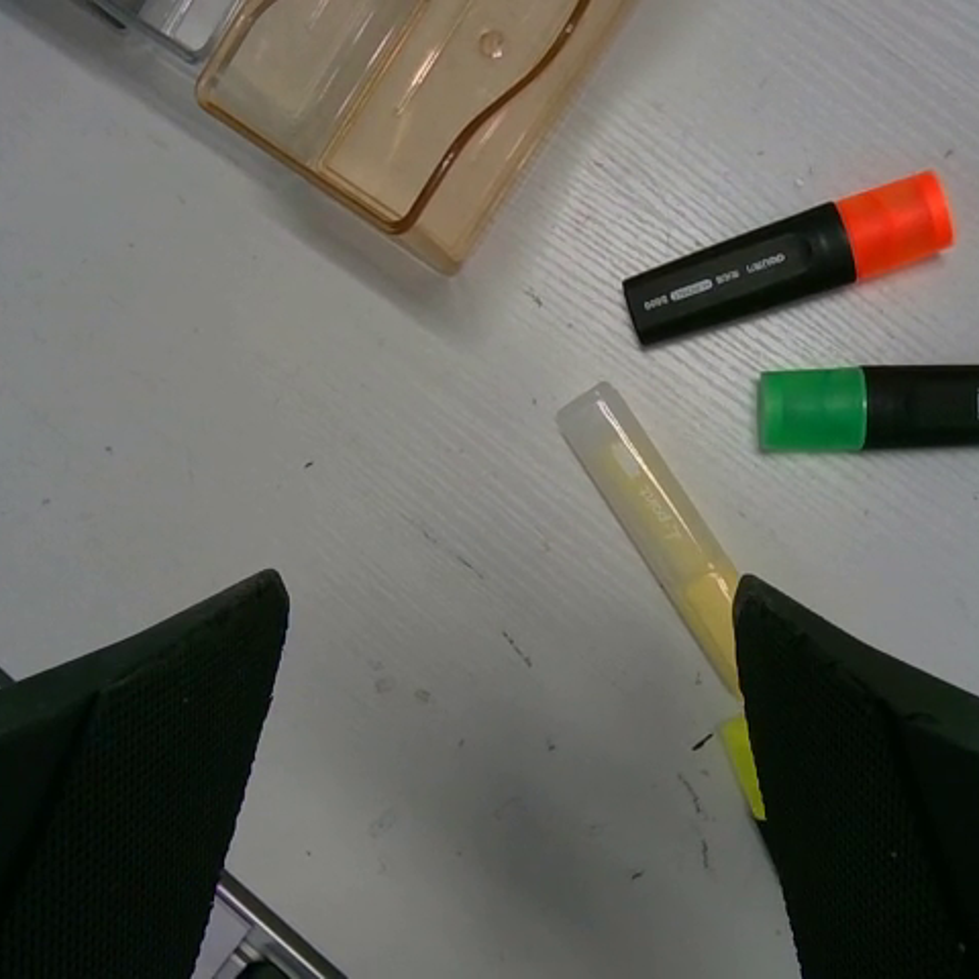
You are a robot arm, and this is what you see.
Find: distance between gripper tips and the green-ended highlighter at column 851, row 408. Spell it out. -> six inches
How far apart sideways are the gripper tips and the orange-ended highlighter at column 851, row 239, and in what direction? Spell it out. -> four inches to the right
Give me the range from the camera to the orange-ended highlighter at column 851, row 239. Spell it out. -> ten inches
